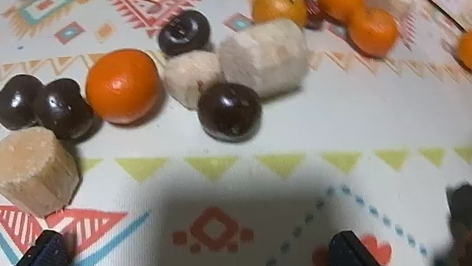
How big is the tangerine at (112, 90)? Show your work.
True span ≈ 3.3 cm
Endpoints: (86, 99), (158, 75)
Apparent span = √((158 - 86)² + (99 - 75)²) = 76 px
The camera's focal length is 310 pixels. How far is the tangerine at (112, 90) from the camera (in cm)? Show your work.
Depth = focal length × true span / apparent span = 310 × 3.3 / 76 = 13.5 cm
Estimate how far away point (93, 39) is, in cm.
18.2
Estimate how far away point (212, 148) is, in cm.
13.8
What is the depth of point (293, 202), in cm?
12.5
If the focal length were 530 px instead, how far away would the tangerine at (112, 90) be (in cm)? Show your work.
Depth = focal length × true span / apparent span = 530 × 3.3 / 76 = 23.0 cm
